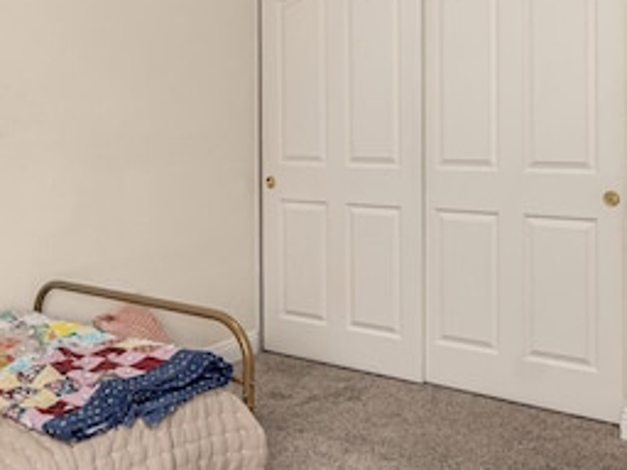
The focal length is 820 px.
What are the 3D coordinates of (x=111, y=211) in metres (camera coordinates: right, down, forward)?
(-0.87, -0.11, 3.51)

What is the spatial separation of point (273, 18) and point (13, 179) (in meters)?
1.55

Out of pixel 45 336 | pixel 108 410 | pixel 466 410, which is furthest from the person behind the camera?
pixel 466 410

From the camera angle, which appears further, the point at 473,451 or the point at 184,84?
the point at 184,84

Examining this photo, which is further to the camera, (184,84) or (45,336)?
(184,84)

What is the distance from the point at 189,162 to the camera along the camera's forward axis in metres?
3.80

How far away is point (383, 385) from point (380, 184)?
0.89m

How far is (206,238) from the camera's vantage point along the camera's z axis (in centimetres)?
393

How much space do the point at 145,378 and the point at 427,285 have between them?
173cm

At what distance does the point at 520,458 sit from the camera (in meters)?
3.02

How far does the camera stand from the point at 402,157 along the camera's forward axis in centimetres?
370

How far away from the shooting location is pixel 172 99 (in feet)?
12.1

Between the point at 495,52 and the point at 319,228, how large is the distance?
1.21 metres

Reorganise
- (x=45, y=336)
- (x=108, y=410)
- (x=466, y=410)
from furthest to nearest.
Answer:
1. (x=466, y=410)
2. (x=45, y=336)
3. (x=108, y=410)

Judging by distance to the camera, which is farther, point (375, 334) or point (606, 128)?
point (375, 334)

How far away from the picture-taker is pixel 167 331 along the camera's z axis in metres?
3.75

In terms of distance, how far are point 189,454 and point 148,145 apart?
5.53 ft

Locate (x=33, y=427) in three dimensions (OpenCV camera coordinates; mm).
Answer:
(-712, 479, 2136)

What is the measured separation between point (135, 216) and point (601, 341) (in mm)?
1976

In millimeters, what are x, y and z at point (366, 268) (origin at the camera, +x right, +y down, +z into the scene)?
(242, 142, 3903)

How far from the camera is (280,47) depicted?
158 inches

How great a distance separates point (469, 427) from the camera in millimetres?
3302

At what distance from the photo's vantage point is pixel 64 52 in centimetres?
326
